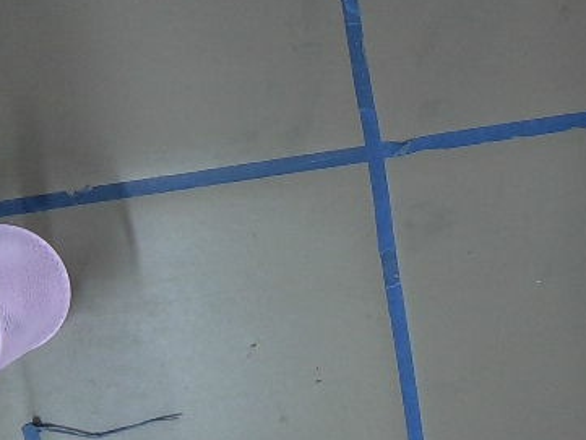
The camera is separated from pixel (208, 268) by 48.2 centimetres.
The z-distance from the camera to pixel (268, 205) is 47.2 centimetres.
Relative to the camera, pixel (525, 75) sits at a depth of 44.3 centimetres.
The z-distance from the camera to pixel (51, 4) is 47.0 centimetres.
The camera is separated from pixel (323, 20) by 45.3 centimetres.
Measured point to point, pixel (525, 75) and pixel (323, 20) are 12.5 centimetres apart.
